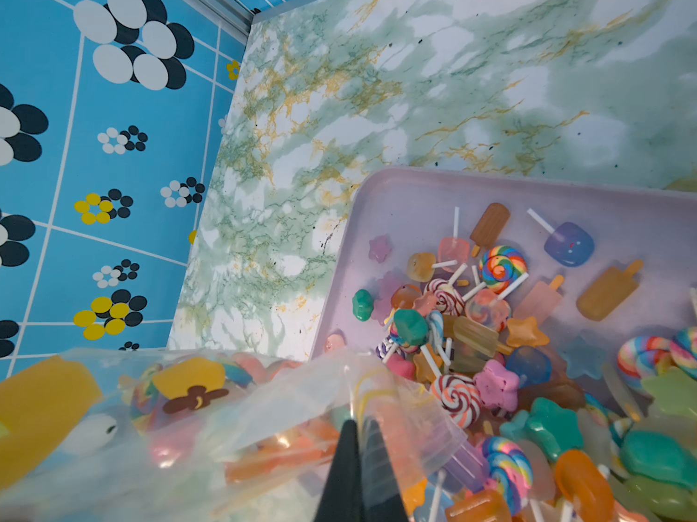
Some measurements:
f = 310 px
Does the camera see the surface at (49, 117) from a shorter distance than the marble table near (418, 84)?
Nope.

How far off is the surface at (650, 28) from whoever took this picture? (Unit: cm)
It's about 17 cm away.

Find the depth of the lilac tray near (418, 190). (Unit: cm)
It's roughly 25 cm from the lens.

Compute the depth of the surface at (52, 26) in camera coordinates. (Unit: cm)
The depth is 41 cm.

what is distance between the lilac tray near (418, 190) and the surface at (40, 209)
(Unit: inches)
About 21 in.

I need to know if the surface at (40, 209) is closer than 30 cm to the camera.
Nope.

